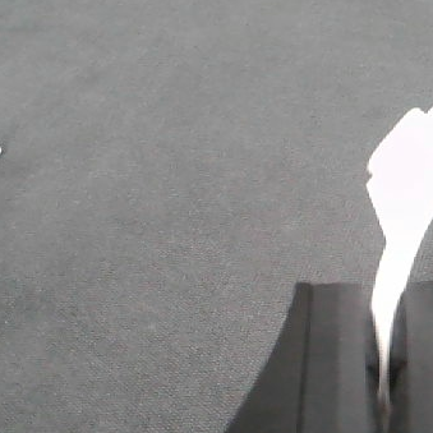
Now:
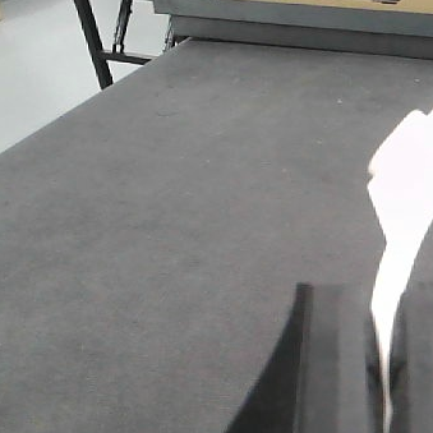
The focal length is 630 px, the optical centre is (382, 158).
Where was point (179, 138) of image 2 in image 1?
out of view
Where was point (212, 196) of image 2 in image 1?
out of view
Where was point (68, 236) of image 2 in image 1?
out of view
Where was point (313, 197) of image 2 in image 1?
out of view
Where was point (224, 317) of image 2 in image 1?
[132, 158]
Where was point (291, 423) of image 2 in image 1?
on the gripper
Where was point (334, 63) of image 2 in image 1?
out of view
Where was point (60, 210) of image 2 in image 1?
out of view
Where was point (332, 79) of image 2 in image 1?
out of view
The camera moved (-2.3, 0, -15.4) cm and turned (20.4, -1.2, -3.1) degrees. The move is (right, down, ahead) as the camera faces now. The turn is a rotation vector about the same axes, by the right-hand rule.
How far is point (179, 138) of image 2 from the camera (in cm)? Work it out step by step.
Same point in image 1: out of view, so can't triangulate
Estimated depth ≈ 84.0 cm
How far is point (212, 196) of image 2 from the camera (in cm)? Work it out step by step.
Same point in image 1: out of view, so can't triangulate
Estimated depth ≈ 71.7 cm
